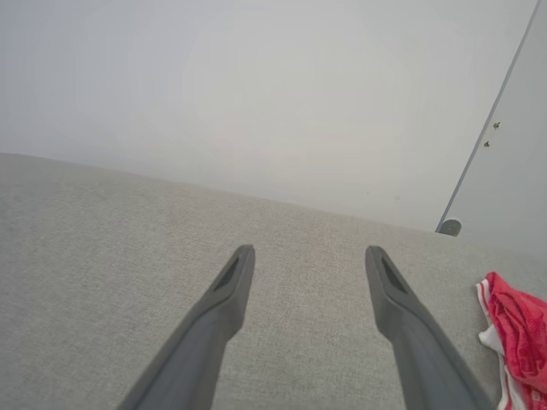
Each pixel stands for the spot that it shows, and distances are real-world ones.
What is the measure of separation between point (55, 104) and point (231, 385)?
0.746m

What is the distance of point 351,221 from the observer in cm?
40.3

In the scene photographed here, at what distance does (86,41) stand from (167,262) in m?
0.532

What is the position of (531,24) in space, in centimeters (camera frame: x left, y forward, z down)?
(-40.3, 38.5, -28.6)

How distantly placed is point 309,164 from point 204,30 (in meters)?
0.306

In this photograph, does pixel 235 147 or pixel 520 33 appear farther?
pixel 235 147

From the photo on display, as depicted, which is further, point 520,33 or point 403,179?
point 403,179

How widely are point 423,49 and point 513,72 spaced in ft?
0.557

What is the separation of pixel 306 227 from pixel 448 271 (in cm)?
18.3

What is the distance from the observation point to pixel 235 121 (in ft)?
1.905

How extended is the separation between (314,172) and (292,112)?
131 millimetres

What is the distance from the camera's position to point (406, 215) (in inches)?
23.01

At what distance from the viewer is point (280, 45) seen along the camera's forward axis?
0.487 meters

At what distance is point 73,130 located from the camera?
70.0 centimetres

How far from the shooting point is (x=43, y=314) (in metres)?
0.253

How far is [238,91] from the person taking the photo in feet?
1.799

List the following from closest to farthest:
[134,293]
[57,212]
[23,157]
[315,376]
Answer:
[315,376] → [134,293] → [57,212] → [23,157]

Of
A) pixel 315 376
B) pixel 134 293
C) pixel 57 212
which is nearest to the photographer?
pixel 315 376

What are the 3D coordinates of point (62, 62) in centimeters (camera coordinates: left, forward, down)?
(43.4, 61.8, -29.4)

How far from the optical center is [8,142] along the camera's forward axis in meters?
0.776

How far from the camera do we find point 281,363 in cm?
22.1

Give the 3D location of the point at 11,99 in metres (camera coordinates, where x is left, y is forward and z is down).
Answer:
(0.611, 0.704, -0.247)

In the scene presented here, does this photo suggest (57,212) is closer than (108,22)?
Yes
